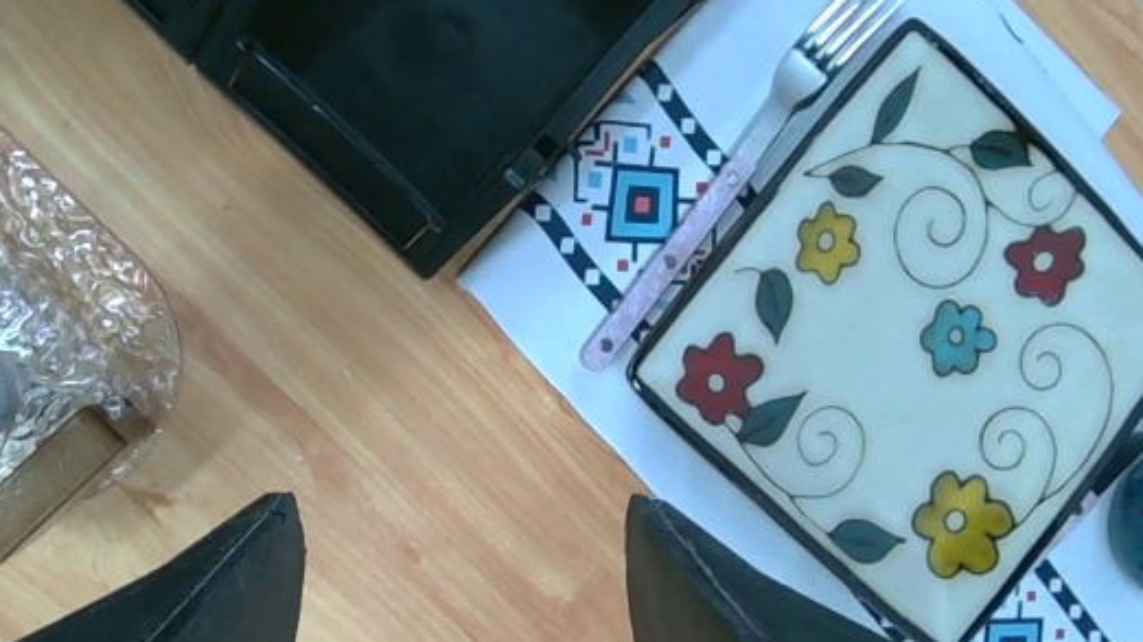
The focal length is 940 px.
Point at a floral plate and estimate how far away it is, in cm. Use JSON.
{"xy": [911, 353], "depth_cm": 43.1}
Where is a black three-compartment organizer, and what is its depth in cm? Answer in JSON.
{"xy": [421, 20], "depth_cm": 39.5}
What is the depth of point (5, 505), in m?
0.295
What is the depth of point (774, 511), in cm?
41.1
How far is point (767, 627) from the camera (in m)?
0.090
